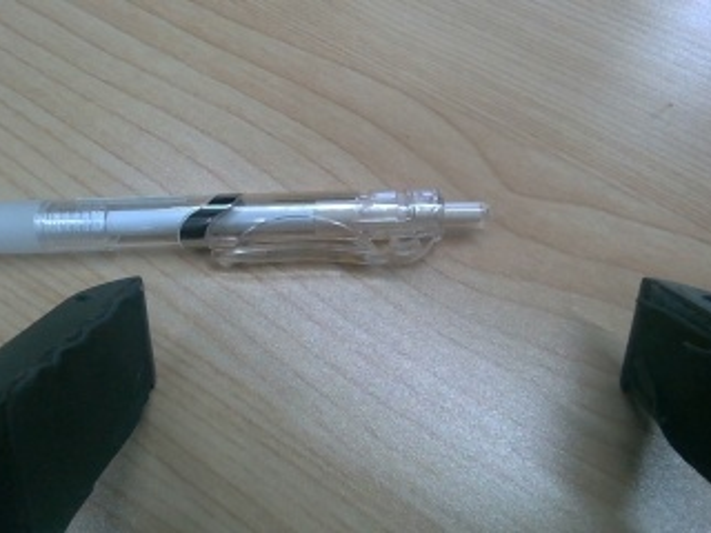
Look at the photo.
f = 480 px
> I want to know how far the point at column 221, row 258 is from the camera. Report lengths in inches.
4.1 inches
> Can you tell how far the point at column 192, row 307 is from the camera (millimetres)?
103 millimetres
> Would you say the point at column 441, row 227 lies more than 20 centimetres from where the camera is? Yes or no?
no
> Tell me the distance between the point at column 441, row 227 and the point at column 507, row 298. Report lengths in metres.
0.021 metres
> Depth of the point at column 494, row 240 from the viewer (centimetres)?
11.2 centimetres
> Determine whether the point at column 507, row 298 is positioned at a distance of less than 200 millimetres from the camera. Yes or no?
yes
